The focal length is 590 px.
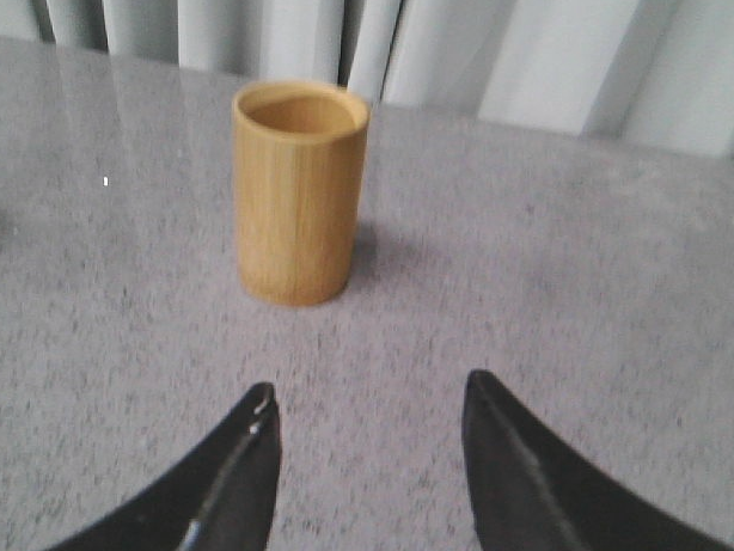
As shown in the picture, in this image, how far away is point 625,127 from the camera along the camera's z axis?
2.273 feet

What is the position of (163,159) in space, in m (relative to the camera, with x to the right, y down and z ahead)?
(-0.179, -0.102, 0.518)

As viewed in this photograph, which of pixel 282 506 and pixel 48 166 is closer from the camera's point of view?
pixel 282 506

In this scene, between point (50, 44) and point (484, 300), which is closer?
point (484, 300)

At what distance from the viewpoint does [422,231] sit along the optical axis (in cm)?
48.6

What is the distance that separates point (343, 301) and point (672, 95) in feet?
1.62

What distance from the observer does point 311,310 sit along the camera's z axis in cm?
39.5

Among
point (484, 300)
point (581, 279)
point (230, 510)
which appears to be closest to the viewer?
point (230, 510)

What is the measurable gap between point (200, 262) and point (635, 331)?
0.31 m

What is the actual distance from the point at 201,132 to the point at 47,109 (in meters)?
0.15

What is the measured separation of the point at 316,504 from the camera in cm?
28.9

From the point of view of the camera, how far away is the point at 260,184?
1.104 feet

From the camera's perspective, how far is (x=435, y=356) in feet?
1.24

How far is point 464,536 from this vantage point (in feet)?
0.94

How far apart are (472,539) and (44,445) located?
21.4cm

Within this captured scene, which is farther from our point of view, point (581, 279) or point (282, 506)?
point (581, 279)

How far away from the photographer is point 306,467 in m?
0.30

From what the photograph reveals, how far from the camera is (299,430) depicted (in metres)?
0.32

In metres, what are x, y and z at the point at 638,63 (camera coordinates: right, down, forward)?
(0.292, -0.227, 0.632)

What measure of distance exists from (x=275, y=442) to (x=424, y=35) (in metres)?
0.60

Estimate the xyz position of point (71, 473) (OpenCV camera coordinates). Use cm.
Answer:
(-14.1, 9.5, 28.6)

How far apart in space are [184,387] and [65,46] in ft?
1.79

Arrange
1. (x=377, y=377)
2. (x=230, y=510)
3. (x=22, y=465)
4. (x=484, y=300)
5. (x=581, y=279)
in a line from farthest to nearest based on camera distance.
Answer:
1. (x=581, y=279)
2. (x=484, y=300)
3. (x=377, y=377)
4. (x=22, y=465)
5. (x=230, y=510)
